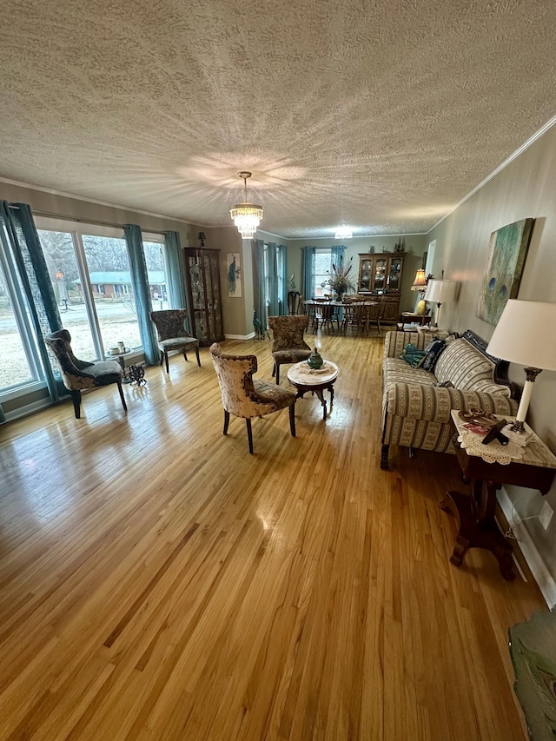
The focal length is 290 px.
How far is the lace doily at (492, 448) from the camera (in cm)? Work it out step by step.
Edges: (457, 440), (522, 459)
Physical span ≈ 33.9 cm
Apparent span = √((522 − 457)² + (459 − 440)²) = 68 px
Distance from the camera = focal length × physical span / apparent span = 290 × 33.9 / 68 = 144.6 cm
